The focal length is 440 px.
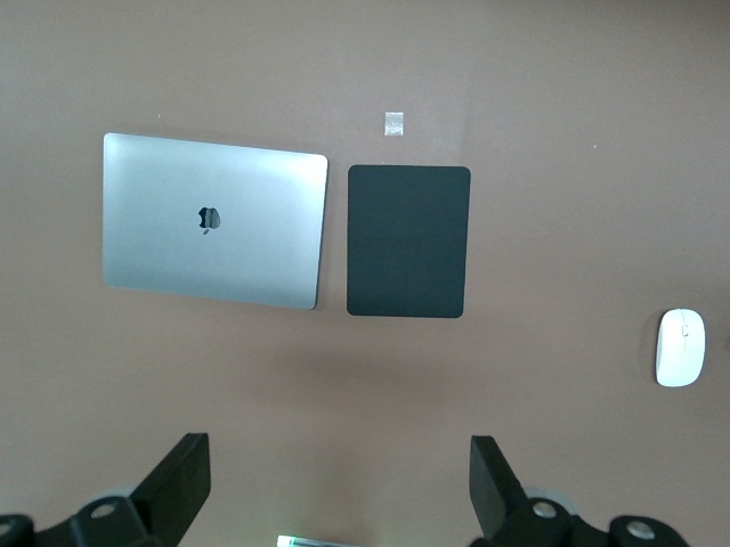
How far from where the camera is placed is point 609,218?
0.590 m

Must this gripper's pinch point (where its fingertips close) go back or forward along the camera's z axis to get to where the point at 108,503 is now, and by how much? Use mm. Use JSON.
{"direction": "back", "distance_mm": 55}

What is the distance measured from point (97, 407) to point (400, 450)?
466mm

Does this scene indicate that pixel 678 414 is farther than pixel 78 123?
Yes

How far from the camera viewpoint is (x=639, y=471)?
2.145 feet

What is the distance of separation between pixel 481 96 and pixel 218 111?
346 mm

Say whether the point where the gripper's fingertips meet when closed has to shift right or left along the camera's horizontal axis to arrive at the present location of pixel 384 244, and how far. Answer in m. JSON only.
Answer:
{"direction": "right", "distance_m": 0.033}

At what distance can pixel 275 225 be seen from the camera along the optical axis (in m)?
0.597

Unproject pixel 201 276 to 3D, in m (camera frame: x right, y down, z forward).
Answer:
(-0.234, -0.003, 0.616)

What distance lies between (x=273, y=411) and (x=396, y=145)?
1.386ft

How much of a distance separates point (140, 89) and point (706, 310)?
82.7 centimetres

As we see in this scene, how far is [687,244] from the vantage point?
593 millimetres

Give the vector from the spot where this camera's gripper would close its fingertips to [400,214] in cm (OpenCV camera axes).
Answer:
(5.4, -14.8, 43.5)

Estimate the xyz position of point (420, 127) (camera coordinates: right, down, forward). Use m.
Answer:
(0.068, -0.198, 0.578)

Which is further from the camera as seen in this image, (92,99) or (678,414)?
(678,414)

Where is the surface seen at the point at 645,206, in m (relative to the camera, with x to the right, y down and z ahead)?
(0.369, -0.096, 0.585)

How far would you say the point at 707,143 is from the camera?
567 mm

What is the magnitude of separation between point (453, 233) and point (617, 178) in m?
0.226

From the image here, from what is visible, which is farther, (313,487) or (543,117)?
(313,487)

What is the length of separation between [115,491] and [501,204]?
732 millimetres

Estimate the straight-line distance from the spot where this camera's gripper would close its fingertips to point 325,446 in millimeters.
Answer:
538

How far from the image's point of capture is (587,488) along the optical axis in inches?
26.04

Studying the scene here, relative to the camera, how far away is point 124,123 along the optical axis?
1.939ft

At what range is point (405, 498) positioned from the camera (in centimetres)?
67.6

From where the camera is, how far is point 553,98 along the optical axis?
1.854 feet
